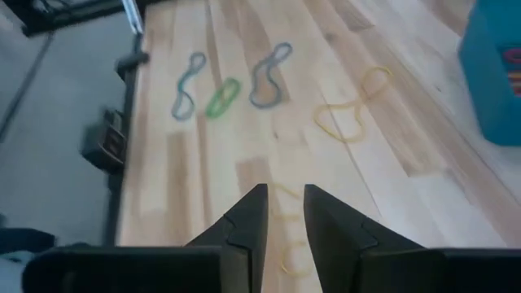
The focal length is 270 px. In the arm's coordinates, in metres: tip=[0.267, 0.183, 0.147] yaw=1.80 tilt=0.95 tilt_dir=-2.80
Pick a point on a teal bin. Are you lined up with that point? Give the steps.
Teal bin: at (491, 43)
Going straight down, the gripper lands at: (301, 265)
Error right in the picture ≈ 0.214 m
Error up in the picture ≈ 0.195 m
Picture right, in the arm's axes = (cos(yaw), sin(yaw)) = (cos(1.80), sin(1.80)) = (-0.227, 0.974)
Picture up, in the arm's axes = (-sin(yaw), cos(yaw)) = (-0.974, -0.227)
Move = error right × picture right + error up × picture up = 0.214 × (-0.227, 0.974) + 0.195 × (-0.974, -0.227) = (-0.239, 0.164) m
New position = tip + move = (0.267, 0.183) + (-0.239, 0.164) = (0.028, 0.347) m
Length of the move = √((-0.239)² + 0.164²) = 0.290 m
Lined up (within 0.02 m)? 0.290 ≥ 0.02, so no
